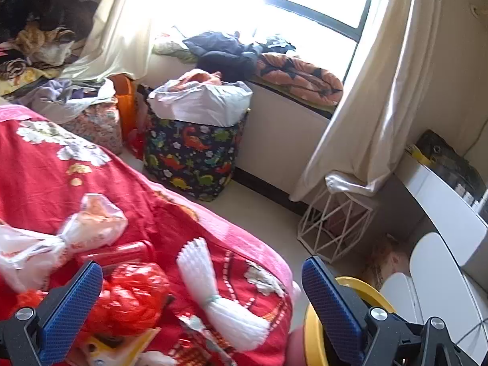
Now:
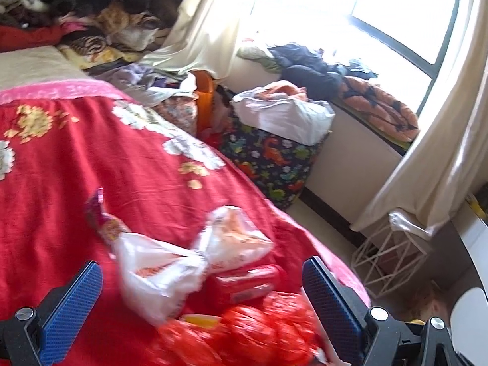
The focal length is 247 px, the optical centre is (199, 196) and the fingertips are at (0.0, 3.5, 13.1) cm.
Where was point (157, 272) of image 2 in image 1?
[19, 253]
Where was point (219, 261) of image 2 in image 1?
[79, 241]
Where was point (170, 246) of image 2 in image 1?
[34, 233]
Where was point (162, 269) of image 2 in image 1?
[23, 250]
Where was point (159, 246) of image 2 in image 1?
[21, 233]
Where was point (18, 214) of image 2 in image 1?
out of view
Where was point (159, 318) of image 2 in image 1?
[21, 288]
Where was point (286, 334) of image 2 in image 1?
[119, 297]
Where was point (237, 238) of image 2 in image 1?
[96, 220]
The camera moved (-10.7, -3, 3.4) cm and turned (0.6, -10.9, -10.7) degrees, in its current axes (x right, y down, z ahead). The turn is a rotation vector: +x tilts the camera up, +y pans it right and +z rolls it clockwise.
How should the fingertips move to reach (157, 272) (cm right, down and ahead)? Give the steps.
Match in image 1: (19, 253)
Lens distortion: too large to triangulate
Estimated depth ≈ 16.7 cm
Right of the camera ≈ -2.9 cm
Down from the camera ≈ 5.4 cm
From the fingertips = (right, down, depth) − fingertips = (-2.9, 5.4, 16.7) − (0.0, 3.5, 13.1) = (-2.9, 1.9, 3.6) cm
Between the fingers? no
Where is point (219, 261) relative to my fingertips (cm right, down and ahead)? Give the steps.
Match in image 1: (79, 241)
Lens distortion: too large to triangulate
Estimated depth ≈ 22.4 cm
Right of the camera ≈ 1.9 cm
Down from the camera ≈ 6.1 cm
From the fingertips = (right, down, depth) − fingertips = (1.9, 6.1, 22.4) − (0.0, 3.5, 13.1) = (1.9, 2.6, 9.3) cm
Between the fingers? no
